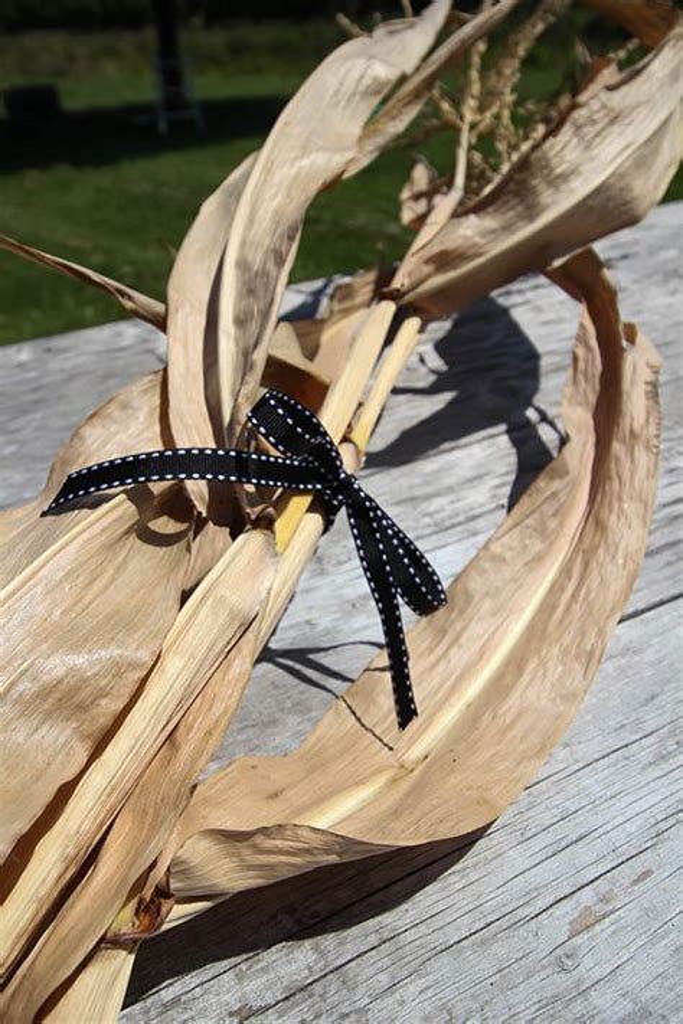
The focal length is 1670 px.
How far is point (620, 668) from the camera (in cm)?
70.0
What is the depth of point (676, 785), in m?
0.642
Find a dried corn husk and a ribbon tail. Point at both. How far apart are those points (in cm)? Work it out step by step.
Dried corn husk: pixel (464, 656), depth ≈ 67.9 cm
Ribbon tail: pixel (385, 614), depth ≈ 64.9 cm
Gap in the image plane ≈ 3.8 cm
Depth gap = 67.9 − 64.9 = 3.0 cm
Total distance = √(gap in the image plane² + depth gap²) = √(3.8² + 3.0²) = 4.8 cm
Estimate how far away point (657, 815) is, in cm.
62.9
